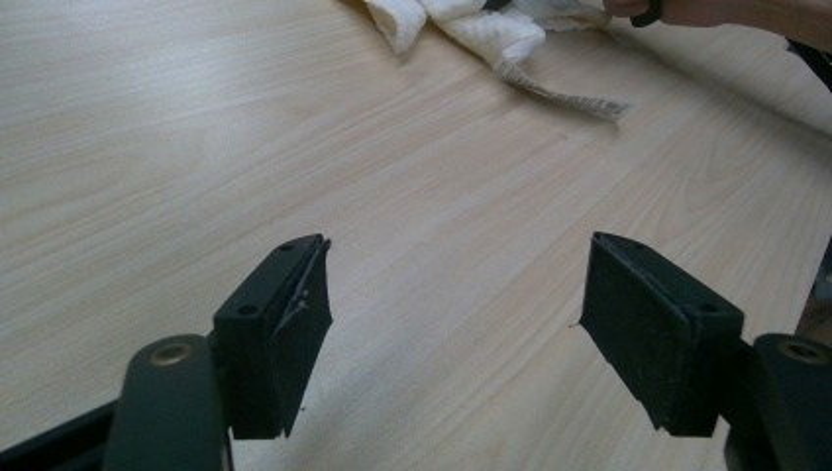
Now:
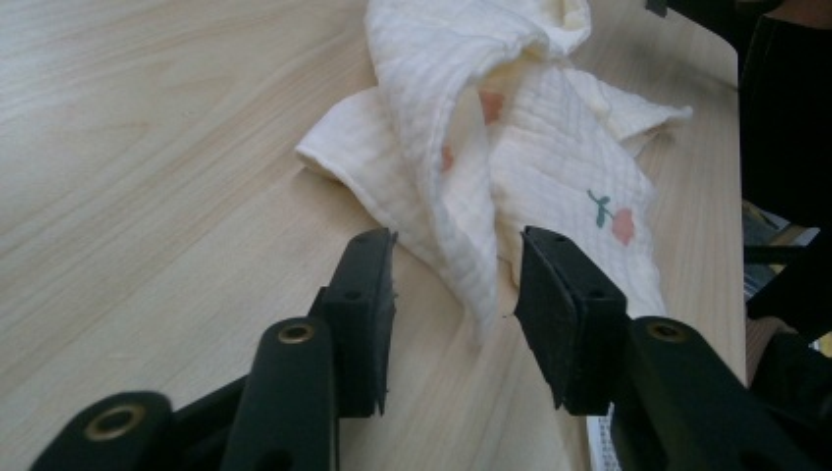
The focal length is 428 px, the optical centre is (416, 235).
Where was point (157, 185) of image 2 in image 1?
[428, 104]
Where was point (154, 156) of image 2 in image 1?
[425, 90]
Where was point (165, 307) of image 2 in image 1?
[435, 157]
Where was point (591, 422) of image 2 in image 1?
hidden
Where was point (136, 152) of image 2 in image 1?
[417, 87]
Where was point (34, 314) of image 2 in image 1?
[379, 146]
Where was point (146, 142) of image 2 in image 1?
[421, 83]
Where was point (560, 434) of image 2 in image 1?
hidden
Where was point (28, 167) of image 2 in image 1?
[371, 85]
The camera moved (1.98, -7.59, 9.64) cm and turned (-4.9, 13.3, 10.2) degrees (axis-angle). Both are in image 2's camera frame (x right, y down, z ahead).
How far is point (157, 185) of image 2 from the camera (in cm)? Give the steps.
Same point in image 1: (428, 104)
Lens distortion: small
Corrected for the turn = (428, 104) rotated by (4.9, -13.3, -10.2) degrees = (298, 68)
Disparity in x = 298 - 157 = 141 px
Pixels from centre = 298 - 416 = -118 px
Depth = (focal length × move right - pixels from centre × move ahead) / disparity = (428 × 1.98 - (-118) × 9.64) / 141 = (847.44 - (-1137.52)) / 141 = 1984.96 / 141 = 14.1 cm
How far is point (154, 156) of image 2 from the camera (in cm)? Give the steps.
Same point in image 1: (425, 90)
Lens distortion: small
Corrected for the turn = (425, 90) rotated by (4.9, -13.3, -10.2) degrees = (292, 53)
Disparity in x = 292 - 154 = 138 px
Pixels from centre = 292 - 416 = -124 px
Depth = (focal length × move right - pixels from centre × move ahead) / disparity = (428 × 1.98 - (-124) × 9.64) / 138 = (847.44 - (-1195.36)) / 138 = 2042.8 / 138 = 14.8 cm
